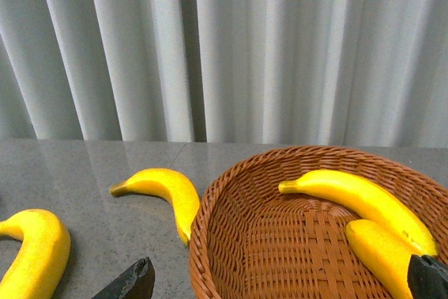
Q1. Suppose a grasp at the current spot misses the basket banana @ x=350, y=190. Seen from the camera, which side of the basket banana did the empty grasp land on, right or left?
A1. Left.

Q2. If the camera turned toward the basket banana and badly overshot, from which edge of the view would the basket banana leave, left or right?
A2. Left.

